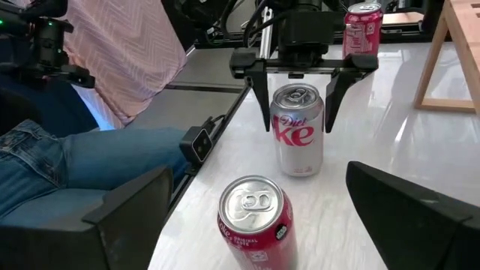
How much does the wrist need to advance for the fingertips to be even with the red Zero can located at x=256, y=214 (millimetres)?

Approx. 63 millimetres.

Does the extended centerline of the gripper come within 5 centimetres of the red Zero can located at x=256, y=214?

No.

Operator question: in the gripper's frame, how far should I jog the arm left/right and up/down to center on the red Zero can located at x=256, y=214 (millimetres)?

2 millimetres right and 70 millimetres down.

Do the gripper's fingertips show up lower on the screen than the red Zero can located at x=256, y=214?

No.

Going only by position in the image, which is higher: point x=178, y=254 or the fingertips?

The fingertips.

